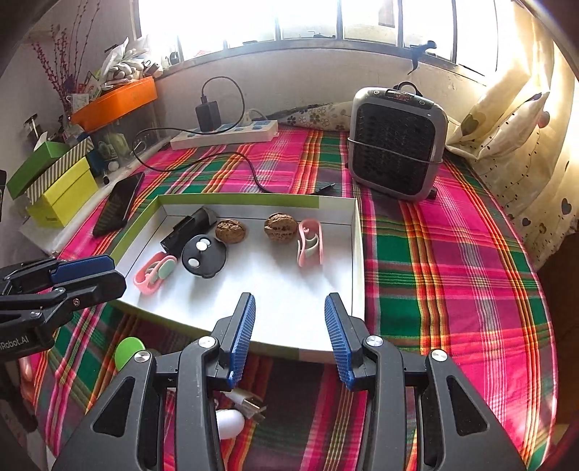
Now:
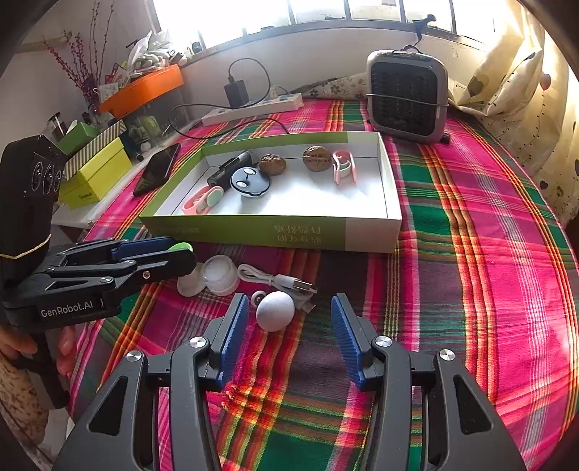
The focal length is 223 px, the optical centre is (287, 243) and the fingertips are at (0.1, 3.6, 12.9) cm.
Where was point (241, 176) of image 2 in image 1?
[194, 250]
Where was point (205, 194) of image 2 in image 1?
[158, 263]
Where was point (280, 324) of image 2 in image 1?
[231, 434]
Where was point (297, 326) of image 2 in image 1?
[248, 432]
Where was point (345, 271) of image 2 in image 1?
[297, 387]
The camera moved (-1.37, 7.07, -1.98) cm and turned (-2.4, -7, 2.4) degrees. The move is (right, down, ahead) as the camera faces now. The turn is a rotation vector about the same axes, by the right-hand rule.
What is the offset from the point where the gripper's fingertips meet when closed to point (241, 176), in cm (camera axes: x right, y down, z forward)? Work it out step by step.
In image 1: (194, 250)
Lens distortion: small
Corrected for the turn = (194, 250) rotated by (2.4, 7, -2.4) degrees = (225, 244)
Shift in y = 244 - 176 = 68 px
Pixels from centre = 244 - 243 = 1 px
Depth = (focal length · move down - pixels from centre · move ahead) / shift = (223 · 7.07 - 1 · (-1.98)) / 68 = (1576.61 - (-1.98)) / 68 = 1578.59 / 68 = 23.2 cm
Right of the camera ≈ -5.1 cm
Down from the camera ≈ -7.3 cm
From the fingertips = (right, down, depth) - fingertips = (-5.1, -7.3, 23.2) - (0.1, 3.6, 12.9) = (-5.2, -10.9, 10.3) cm
Between the fingers? no
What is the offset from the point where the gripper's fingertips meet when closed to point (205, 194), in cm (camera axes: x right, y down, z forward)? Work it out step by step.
In image 1: (158, 263)
Lens distortion: too large to triangulate
Depth ≈ 22.2 cm
Right of the camera ≈ -8.7 cm
Down from the camera ≈ -5.2 cm
From the fingertips = (right, down, depth) - fingertips = (-8.7, -5.2, 22.2) - (0.1, 3.6, 12.9) = (-8.8, -8.8, 9.3) cm
Between the fingers? no
